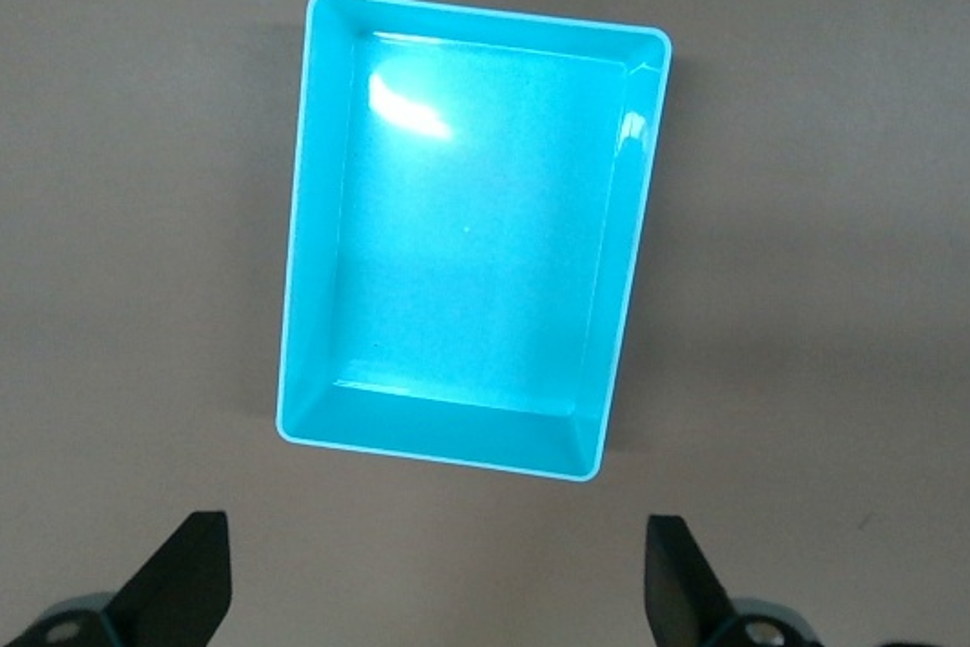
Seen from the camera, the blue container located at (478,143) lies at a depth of 22.6 inches.
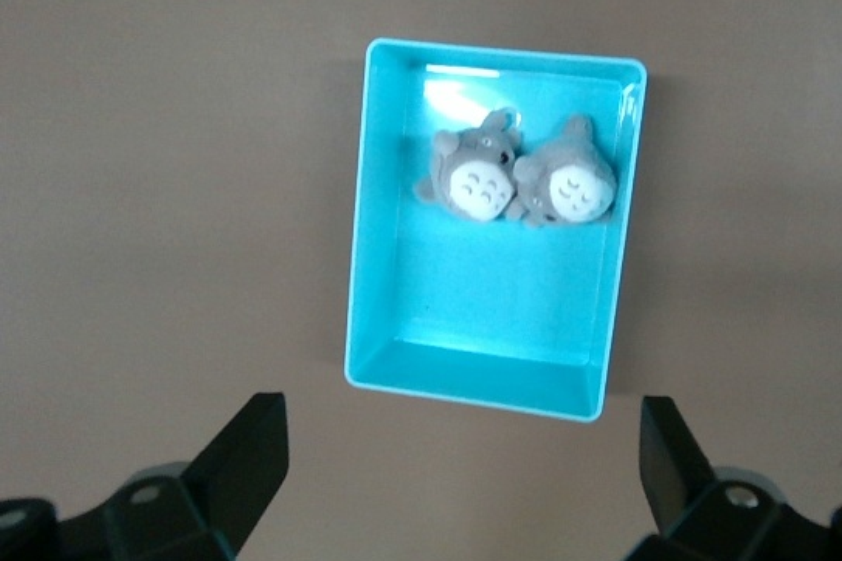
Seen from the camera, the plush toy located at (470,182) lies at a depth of 21.8 inches.
